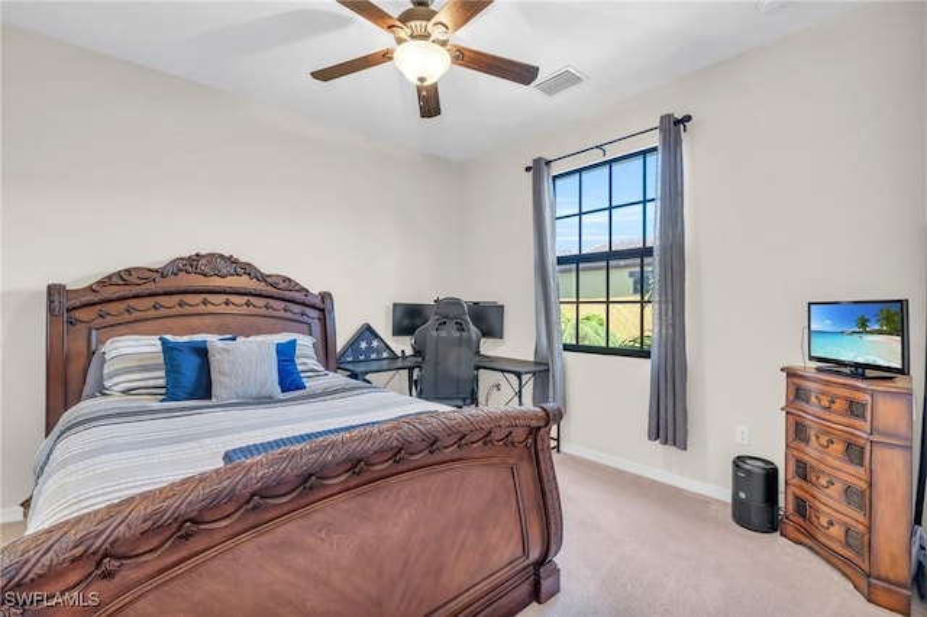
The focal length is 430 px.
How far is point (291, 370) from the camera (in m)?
2.662
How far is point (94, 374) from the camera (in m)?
2.539
